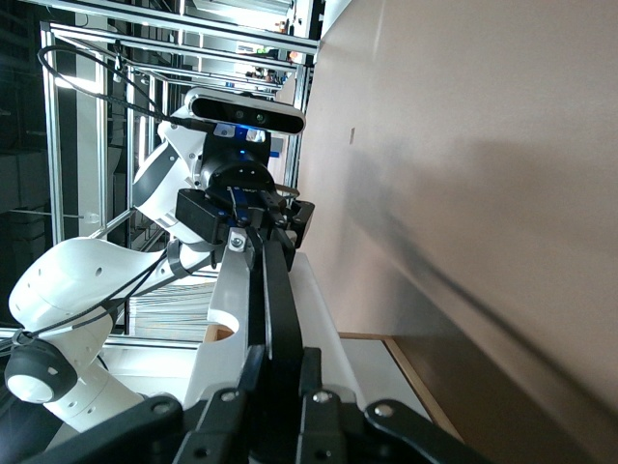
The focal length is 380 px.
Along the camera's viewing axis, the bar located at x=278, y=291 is seven inches out.
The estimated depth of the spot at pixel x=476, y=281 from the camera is eleven inches.
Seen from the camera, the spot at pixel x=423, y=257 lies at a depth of fourteen inches.
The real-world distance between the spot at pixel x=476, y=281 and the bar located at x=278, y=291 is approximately seven inches.
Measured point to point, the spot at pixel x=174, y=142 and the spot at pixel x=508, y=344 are twelve inches apart.
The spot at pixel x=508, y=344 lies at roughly nine inches from the camera.
